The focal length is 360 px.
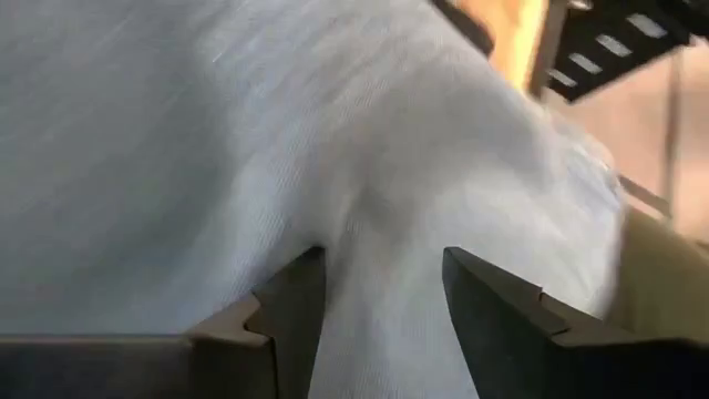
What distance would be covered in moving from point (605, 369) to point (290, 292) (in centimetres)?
5.4

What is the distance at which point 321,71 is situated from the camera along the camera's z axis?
0.416 feet

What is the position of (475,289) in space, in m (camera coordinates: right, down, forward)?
(0.028, 0.020, 0.083)

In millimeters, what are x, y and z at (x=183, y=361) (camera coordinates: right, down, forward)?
(-17, 15, 34)

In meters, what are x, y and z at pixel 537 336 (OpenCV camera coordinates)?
(0.031, 0.023, 0.061)

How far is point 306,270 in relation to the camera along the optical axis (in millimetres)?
85

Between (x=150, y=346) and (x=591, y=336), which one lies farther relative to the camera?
(x=591, y=336)

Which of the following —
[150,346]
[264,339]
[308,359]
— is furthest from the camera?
[308,359]

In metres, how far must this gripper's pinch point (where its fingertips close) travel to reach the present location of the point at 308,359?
0.038

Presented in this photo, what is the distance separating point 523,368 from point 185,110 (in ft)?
0.392

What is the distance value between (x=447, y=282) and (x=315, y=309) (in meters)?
0.039

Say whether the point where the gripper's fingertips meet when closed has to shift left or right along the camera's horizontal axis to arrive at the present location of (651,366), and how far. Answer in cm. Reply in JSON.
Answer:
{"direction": "right", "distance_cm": 2.4}

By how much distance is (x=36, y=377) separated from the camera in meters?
0.034

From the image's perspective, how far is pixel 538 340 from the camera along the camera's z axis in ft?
0.200

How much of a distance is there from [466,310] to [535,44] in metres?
0.377

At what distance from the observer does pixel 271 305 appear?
0.223 ft

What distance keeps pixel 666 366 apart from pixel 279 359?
52mm

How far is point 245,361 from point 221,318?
0.020m

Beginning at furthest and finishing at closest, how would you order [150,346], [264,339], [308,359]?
[308,359] > [264,339] > [150,346]

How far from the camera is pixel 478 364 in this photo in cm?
8.4

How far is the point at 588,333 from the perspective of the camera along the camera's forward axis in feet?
0.193

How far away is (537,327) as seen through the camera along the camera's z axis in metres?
0.062

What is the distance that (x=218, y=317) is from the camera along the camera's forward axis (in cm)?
6.4

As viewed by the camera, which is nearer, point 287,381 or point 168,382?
point 168,382

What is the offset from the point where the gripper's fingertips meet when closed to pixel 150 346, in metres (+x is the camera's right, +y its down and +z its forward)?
(-0.030, -0.005, -0.076)
